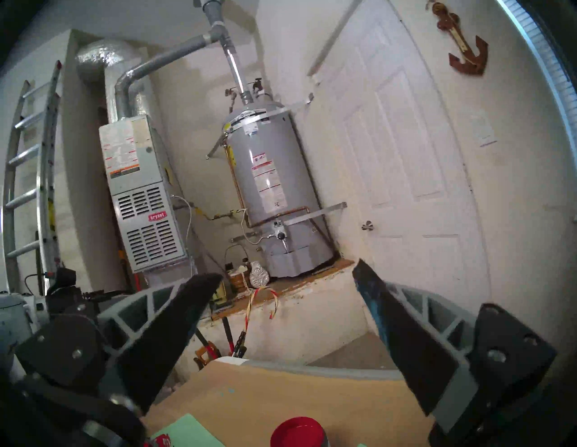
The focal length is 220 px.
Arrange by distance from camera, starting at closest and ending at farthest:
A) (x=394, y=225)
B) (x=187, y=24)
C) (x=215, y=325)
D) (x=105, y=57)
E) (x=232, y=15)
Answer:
(x=394, y=225), (x=215, y=325), (x=105, y=57), (x=187, y=24), (x=232, y=15)

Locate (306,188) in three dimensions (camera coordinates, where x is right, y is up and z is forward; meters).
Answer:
(0.178, 0.251, 1.833)

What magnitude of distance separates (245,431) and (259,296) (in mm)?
1259

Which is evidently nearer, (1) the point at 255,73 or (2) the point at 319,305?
(2) the point at 319,305

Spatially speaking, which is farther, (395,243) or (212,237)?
(212,237)

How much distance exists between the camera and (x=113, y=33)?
1519 millimetres

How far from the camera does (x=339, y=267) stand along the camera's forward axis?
1703 mm

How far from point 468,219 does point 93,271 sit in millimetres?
2117

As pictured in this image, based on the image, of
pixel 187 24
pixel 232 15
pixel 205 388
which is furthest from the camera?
pixel 232 15

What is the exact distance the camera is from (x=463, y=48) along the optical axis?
56.1cm

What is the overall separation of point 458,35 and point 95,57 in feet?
8.293

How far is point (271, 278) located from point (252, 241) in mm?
408

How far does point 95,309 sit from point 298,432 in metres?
0.355

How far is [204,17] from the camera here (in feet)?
6.404

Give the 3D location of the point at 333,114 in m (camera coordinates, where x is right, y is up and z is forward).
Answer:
(0.338, 0.731, 1.489)

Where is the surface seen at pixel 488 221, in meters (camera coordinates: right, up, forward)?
(0.770, -0.010, 0.717)

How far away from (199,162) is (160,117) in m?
0.551

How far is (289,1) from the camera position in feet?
4.654

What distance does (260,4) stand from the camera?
1.824 m

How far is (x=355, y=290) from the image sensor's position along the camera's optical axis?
170.1 cm

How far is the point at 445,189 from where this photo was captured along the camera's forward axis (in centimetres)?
89.4

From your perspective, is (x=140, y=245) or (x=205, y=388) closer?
(x=205, y=388)

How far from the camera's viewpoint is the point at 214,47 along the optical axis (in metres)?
2.215
